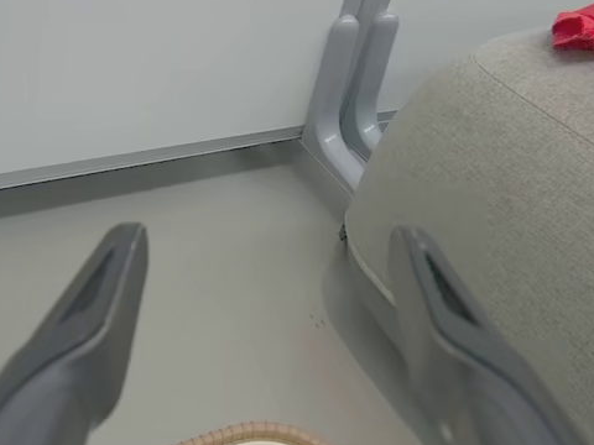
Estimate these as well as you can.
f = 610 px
Looking at the spot at 568,387 and the spot at 77,230, what sits nearer the lens is the spot at 568,387.
Looking at the spot at 423,181 and the spot at 67,63, what sits nearer the lens is the spot at 423,181.
Looking at the spot at 373,399 and the spot at 442,281, what sits nearer the lens is the spot at 442,281.
The 3D distance between the spot at 568,387 and the spot at 77,230 comes to 558mm.
The spot at 275,418 sits 593mm from the camera.
